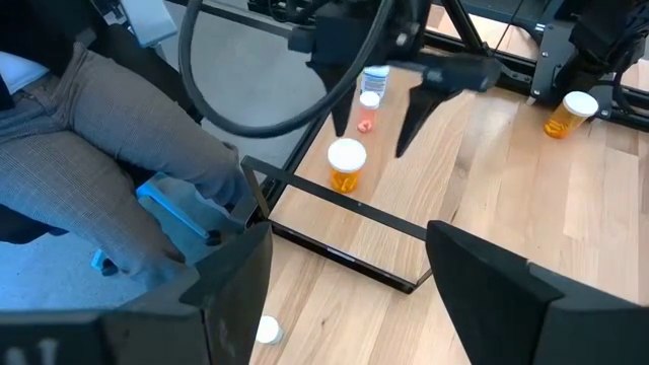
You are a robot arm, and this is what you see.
Ignoring left-right and up-down, how far ahead of the fingers along the gripper's axis is the white cap seen at (346,167) (m)?
0.265 m.
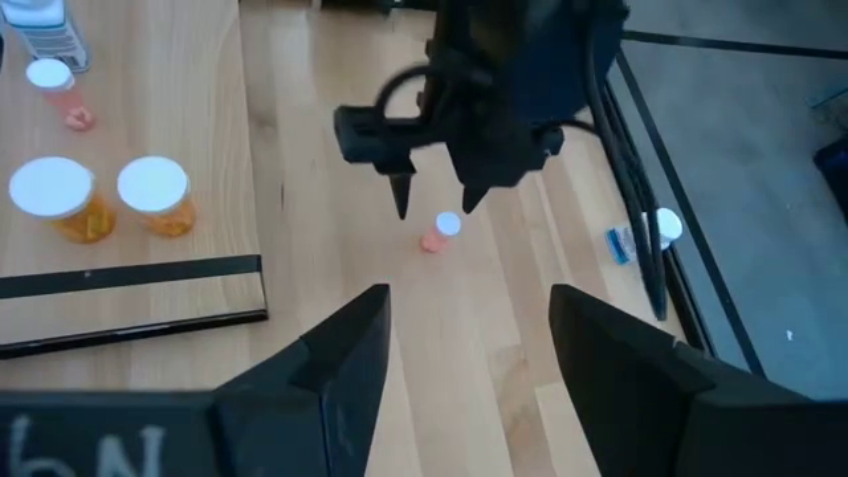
Ignoring left-right and up-down, how far ahead of the fingers along the gripper's axis is the small orange bottle seen at (441,233) (m)?
0.311 m.
